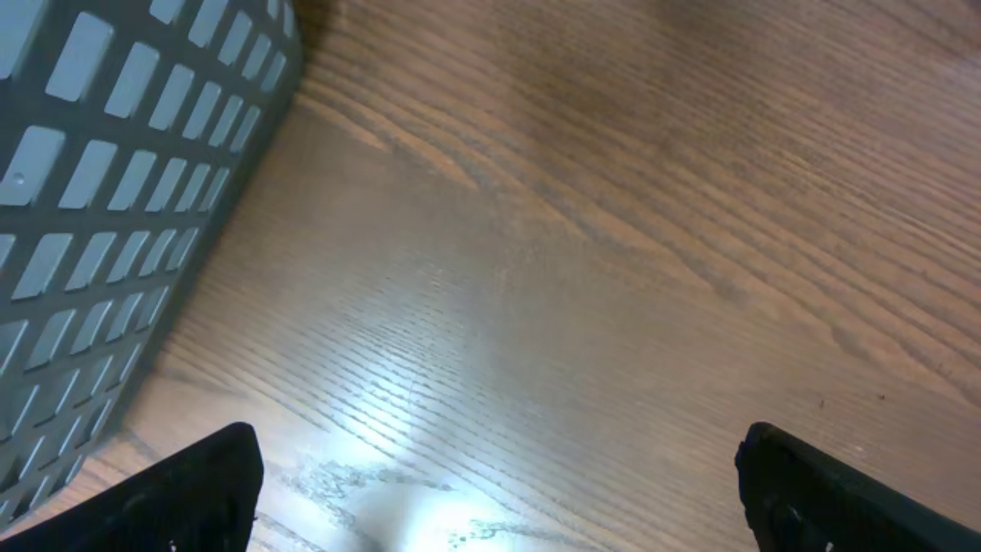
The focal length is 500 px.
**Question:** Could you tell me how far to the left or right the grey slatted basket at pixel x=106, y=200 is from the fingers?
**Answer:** left 0.146m

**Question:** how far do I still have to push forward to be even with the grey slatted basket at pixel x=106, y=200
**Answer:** ~0.109m

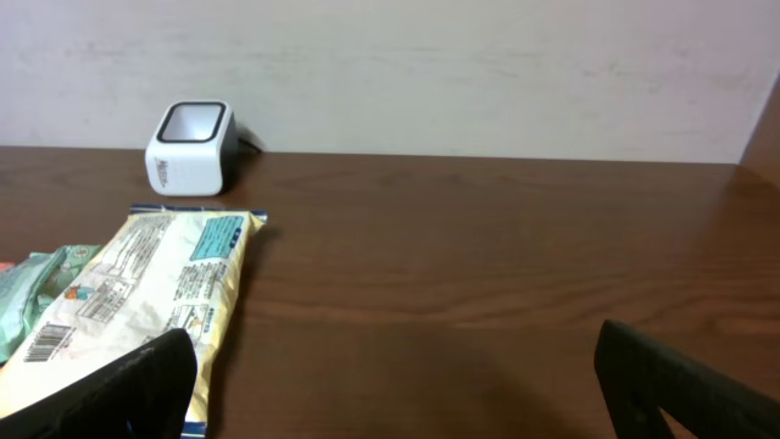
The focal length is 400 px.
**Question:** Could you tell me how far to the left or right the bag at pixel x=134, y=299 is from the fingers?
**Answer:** left 0.187m

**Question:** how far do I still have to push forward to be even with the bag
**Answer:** ~0.165m

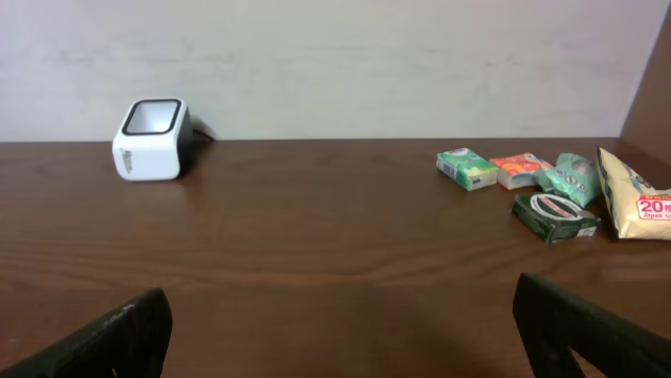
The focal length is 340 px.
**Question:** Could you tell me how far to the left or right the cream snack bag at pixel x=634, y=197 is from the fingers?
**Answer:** right 0.330m

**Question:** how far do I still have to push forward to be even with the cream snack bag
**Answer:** ~0.263m

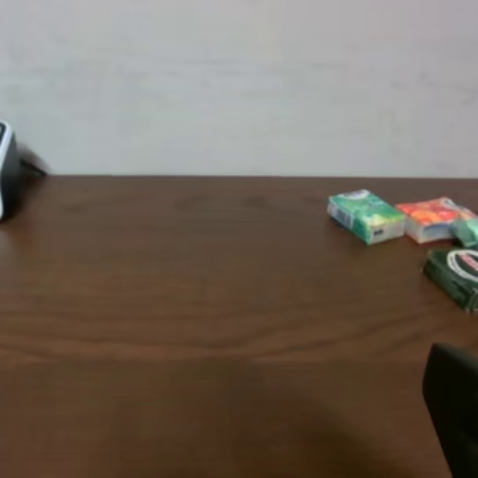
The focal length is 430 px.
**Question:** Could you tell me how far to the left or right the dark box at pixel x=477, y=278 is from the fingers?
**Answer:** right 0.251m

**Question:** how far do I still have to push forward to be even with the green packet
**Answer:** ~0.361m

